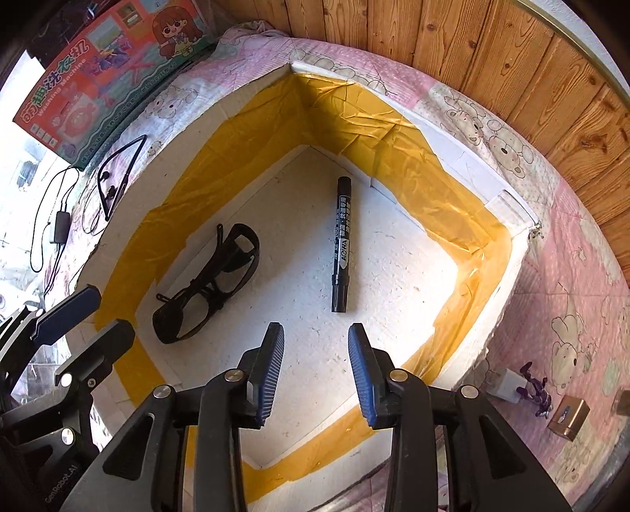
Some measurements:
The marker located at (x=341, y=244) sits 21.6 centimeters from the camera.
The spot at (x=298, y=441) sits 19.2 centimeters from the camera.
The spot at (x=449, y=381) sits 9.1 centimeters from the camera.
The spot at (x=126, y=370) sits 15.7 centimeters from the camera.
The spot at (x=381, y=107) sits 13.5 centimeters from the camera.
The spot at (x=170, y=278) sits 23.2 centimeters from the camera.
